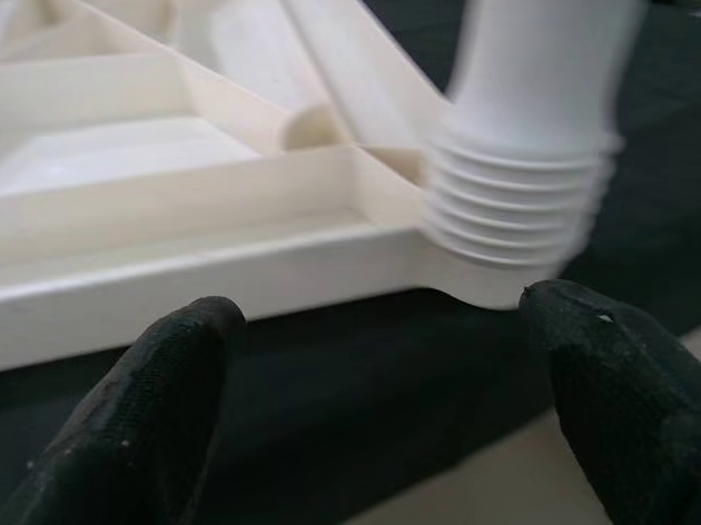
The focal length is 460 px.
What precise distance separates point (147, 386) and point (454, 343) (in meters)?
0.117

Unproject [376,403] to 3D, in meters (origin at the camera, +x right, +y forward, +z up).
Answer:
(0.009, 0.152, -0.047)

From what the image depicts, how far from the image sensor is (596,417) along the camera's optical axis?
71mm

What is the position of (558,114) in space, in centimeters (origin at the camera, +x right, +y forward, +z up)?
(6.7, 14.3, 4.8)

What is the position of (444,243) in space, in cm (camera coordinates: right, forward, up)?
(3.3, 15.9, 0.7)

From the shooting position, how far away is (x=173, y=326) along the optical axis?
7.6 cm

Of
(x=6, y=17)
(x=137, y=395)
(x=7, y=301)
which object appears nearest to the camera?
(x=137, y=395)

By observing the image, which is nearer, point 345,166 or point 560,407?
point 560,407

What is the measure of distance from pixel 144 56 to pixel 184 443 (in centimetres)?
24.3

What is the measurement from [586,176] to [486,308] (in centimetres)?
5.9

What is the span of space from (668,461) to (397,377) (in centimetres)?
10.1

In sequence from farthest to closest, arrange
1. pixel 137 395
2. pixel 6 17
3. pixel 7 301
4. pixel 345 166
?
pixel 6 17
pixel 345 166
pixel 7 301
pixel 137 395

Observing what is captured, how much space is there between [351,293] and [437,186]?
50mm

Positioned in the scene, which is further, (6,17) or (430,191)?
(6,17)

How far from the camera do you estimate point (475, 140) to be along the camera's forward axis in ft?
0.497

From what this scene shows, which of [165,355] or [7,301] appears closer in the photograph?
[165,355]

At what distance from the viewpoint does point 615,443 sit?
67mm

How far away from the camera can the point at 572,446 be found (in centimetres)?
8.0

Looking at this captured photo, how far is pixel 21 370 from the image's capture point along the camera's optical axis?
0.147m

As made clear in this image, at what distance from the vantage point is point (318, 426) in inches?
5.58

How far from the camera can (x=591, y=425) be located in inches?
2.87

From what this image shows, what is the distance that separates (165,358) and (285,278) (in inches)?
3.38

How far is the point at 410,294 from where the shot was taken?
172 mm
